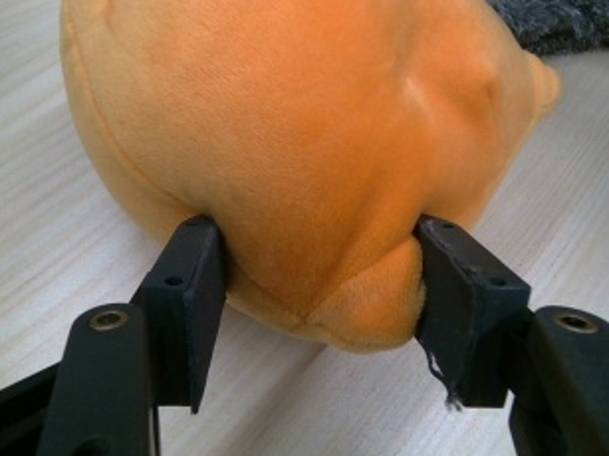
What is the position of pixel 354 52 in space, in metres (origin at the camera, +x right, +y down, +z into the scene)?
(0.011, -0.040, 0.099)

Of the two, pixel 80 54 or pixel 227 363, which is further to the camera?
pixel 227 363

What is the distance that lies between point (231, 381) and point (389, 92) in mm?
100

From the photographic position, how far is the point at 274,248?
0.296ft

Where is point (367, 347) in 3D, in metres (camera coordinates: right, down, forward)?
(0.014, 0.026, 0.095)

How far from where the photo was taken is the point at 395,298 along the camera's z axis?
0.091 m

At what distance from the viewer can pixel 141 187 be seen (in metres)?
0.096

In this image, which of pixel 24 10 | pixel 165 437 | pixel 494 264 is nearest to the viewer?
pixel 494 264

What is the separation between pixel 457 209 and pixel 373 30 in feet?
0.158

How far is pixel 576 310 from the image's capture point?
73 millimetres

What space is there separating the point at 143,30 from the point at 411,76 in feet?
0.188

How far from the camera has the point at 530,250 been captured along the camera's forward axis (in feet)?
0.588

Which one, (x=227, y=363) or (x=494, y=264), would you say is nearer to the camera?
(x=494, y=264)

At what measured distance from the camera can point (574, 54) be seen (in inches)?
9.84

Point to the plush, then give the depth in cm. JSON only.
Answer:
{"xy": [296, 137], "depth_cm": 9.8}

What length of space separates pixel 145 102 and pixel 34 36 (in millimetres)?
170

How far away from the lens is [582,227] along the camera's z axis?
7.43 inches

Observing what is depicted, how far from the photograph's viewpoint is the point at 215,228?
0.302 ft
